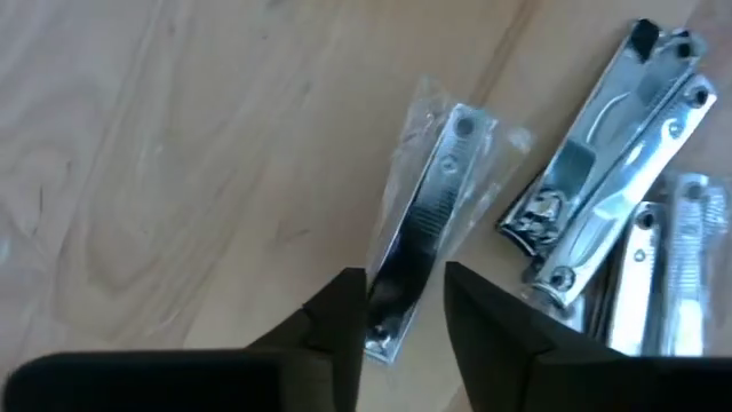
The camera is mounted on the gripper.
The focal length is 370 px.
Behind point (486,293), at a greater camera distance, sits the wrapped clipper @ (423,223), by 3 centimeters.
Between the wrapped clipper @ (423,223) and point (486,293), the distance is 3 centimeters.
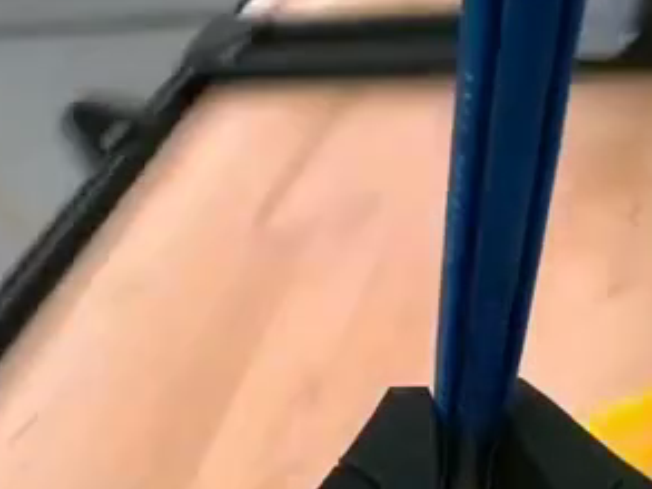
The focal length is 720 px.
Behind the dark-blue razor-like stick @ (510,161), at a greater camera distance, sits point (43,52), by 285 centimeters.
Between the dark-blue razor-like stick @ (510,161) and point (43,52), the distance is 313 centimeters.
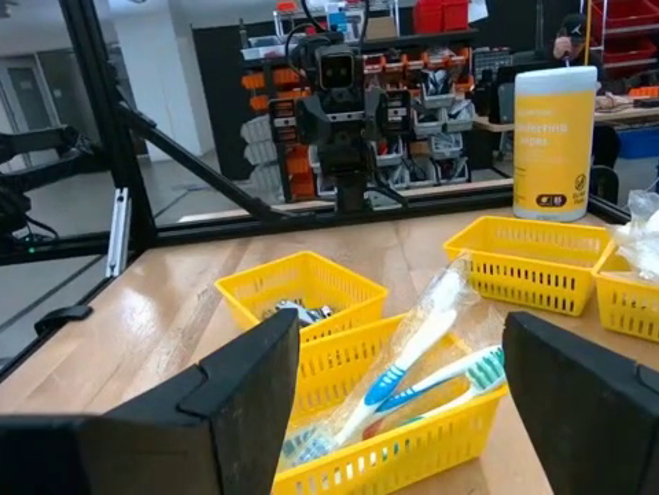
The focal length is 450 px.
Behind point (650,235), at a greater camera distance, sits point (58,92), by 400 centimeters.
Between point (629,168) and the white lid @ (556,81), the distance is 350 centimeters.
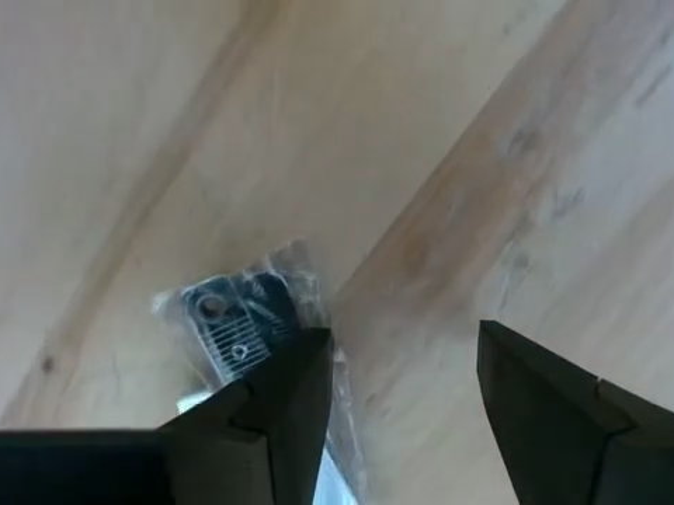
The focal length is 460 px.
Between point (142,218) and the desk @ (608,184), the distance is 9 centimeters.
